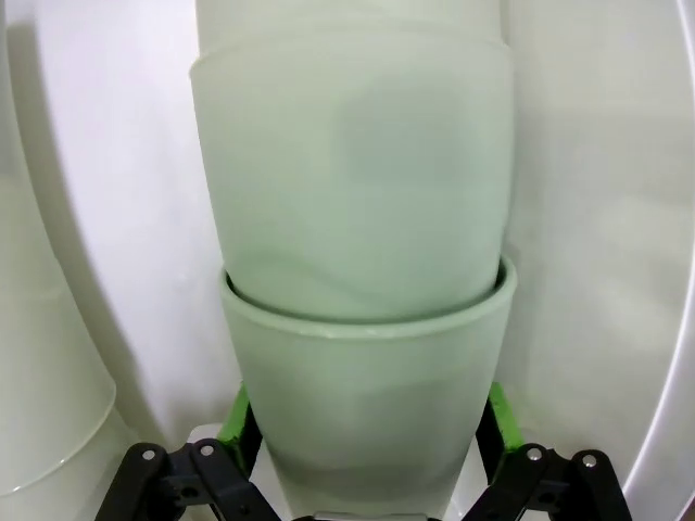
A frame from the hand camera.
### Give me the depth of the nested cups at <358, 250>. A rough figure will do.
7 centimetres

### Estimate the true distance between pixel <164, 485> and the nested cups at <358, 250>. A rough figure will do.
8 centimetres

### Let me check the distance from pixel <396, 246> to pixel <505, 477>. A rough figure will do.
7 centimetres

